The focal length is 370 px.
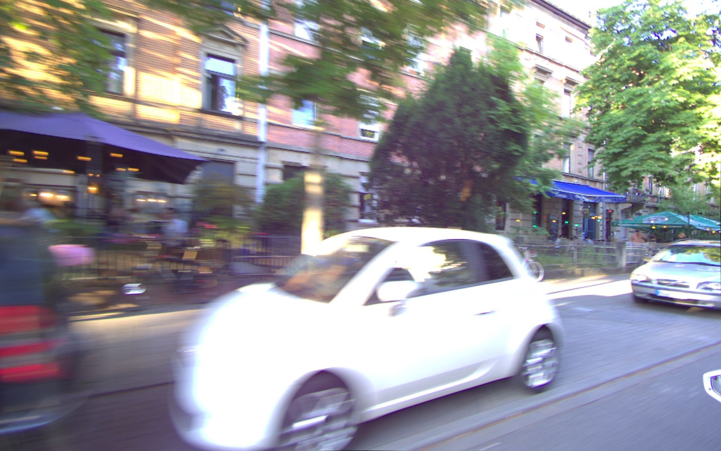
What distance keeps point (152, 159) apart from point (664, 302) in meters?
13.0

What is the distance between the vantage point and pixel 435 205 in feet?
35.2

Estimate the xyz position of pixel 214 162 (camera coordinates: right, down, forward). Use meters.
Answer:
(-5.45, -2.32, 13.56)

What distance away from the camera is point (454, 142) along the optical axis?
29.6 ft

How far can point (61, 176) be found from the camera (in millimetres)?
11272

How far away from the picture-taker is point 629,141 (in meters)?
16.4

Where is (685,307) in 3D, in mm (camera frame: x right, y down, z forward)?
(6654, 1572, 7646)

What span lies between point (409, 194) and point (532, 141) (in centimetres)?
403

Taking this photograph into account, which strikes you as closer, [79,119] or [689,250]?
[79,119]

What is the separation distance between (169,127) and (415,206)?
8.65 meters

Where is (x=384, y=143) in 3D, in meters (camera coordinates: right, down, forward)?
(0.66, -2.52, 11.40)

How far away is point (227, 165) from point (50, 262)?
12196mm

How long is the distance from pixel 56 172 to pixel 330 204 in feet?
30.1

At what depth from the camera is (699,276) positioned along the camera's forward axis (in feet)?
23.4

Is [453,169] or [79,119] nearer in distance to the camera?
[79,119]

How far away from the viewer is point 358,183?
55.4 ft

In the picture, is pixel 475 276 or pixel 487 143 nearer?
pixel 475 276

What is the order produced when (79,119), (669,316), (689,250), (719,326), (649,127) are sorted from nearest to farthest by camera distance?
(719,326) < (669,316) < (79,119) < (689,250) < (649,127)

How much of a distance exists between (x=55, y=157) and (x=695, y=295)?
1519cm

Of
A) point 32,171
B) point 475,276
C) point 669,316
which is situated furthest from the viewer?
point 32,171

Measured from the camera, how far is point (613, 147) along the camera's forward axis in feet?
51.1

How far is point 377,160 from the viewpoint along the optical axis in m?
11.2

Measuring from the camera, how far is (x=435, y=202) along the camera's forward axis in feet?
42.2
